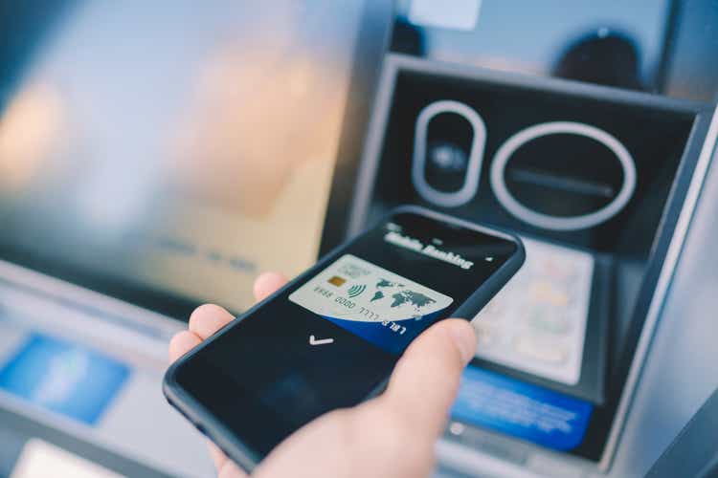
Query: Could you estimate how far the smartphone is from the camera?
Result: 0.285 m.
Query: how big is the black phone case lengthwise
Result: 0.134 m.
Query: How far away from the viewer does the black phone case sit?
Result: 0.275 m.
